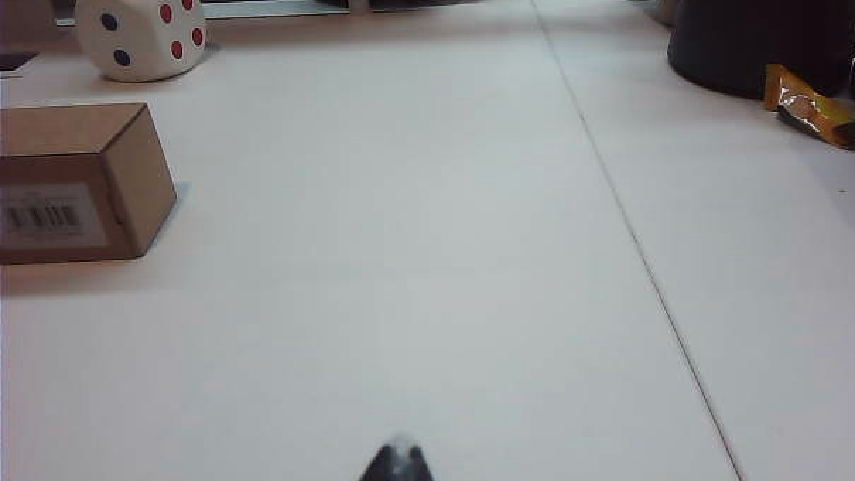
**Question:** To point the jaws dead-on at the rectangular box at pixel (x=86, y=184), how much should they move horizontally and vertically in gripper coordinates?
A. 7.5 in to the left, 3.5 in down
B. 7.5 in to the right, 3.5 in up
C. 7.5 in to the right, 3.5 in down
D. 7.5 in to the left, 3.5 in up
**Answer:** A

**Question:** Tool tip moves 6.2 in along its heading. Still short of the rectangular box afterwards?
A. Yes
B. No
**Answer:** A

